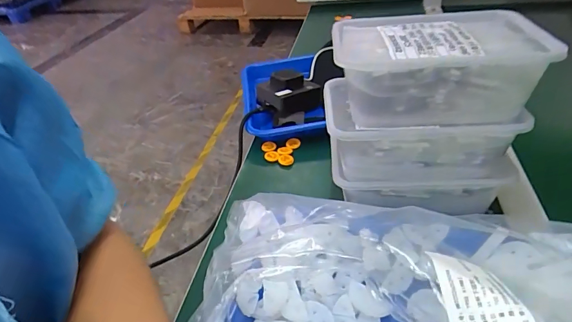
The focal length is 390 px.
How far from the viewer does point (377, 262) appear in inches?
13.32

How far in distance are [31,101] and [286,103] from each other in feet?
1.310

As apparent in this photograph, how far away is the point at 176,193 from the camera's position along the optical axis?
153.4cm

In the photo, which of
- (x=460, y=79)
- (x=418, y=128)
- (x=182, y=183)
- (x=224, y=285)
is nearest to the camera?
(x=224, y=285)

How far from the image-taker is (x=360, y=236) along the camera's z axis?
0.347 meters

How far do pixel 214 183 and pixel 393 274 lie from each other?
1237 millimetres

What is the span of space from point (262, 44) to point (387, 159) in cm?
247.8

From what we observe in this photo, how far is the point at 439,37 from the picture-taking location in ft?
1.063

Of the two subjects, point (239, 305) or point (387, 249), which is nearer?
point (239, 305)

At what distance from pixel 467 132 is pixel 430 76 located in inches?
2.54

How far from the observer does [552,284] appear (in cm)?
29.2

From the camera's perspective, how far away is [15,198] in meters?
0.176

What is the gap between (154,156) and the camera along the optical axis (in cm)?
171.7

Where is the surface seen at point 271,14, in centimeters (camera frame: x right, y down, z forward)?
(-9.8, -99.0, 261.7)

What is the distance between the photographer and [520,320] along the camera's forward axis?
194 mm

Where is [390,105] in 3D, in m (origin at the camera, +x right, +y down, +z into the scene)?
(0.087, -0.046, 0.323)

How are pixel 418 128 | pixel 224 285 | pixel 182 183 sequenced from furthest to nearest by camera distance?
pixel 182 183 > pixel 418 128 > pixel 224 285

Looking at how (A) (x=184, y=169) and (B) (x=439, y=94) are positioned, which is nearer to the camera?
(B) (x=439, y=94)

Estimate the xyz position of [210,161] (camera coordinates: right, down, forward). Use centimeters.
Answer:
(-32.3, 0.1, 166.5)

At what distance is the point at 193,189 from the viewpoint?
4.959 feet

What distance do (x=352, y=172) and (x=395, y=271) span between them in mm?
95

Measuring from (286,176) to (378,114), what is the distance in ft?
0.611

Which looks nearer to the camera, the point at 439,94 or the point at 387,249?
the point at 439,94
